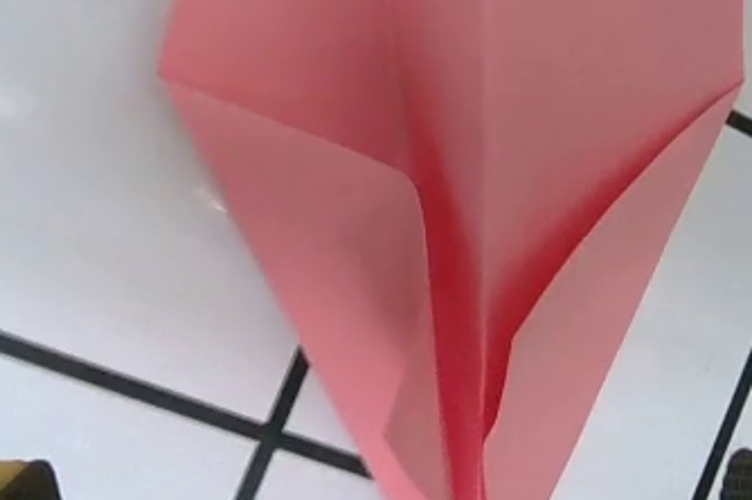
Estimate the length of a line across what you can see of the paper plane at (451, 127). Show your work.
Real span ≈ 11.8 cm
Edge pixels: (175, 112), (715, 143)
Apparent span = √((715 - 175)² + (143 - 112)²) = 541 px
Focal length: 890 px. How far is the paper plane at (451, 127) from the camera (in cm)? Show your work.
Depth = focal length × real span / apparent span = 890 × 11.8 / 541 = 19.4 cm
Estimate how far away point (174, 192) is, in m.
0.17
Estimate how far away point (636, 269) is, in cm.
19.6
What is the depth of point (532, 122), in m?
0.18
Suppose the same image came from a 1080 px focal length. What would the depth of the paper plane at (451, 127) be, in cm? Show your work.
Depth = focal length × real span / apparent span = 1080 × 11.8 / 541 = 23.6 cm
